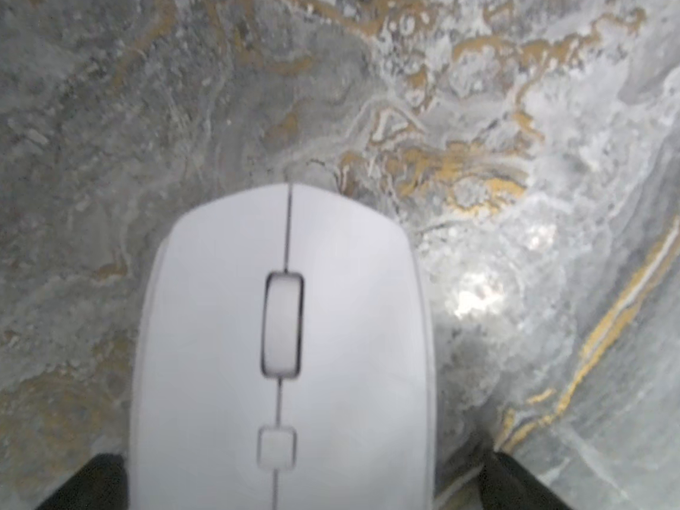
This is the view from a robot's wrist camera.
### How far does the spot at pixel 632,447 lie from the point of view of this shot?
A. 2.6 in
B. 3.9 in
B. 3.9 in

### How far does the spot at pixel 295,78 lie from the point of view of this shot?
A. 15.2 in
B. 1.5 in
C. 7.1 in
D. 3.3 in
D. 3.3 in

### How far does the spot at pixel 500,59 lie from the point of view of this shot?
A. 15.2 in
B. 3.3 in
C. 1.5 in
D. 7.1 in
B. 3.3 in

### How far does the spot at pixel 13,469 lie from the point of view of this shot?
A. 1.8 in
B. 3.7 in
B. 3.7 in

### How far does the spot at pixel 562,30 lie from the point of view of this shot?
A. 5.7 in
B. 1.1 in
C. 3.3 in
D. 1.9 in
C. 3.3 in

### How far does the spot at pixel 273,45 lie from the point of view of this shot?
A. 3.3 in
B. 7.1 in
A. 3.3 in

